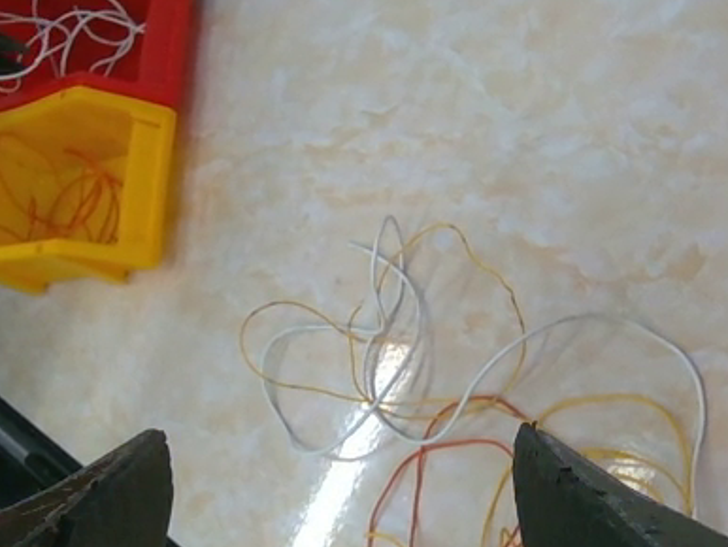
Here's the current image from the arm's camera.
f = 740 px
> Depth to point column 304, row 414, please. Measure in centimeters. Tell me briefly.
45cm.
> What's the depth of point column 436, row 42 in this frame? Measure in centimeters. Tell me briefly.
Point column 436, row 42 sits about 49cm away.
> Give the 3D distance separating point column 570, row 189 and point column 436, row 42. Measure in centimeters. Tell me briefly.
Looks like 14cm.
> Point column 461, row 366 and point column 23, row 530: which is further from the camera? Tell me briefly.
Point column 461, row 366, I'd say.
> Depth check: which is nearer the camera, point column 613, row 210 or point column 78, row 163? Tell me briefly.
Going with point column 613, row 210.
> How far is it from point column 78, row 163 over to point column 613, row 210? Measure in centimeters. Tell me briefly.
Roughly 42cm.
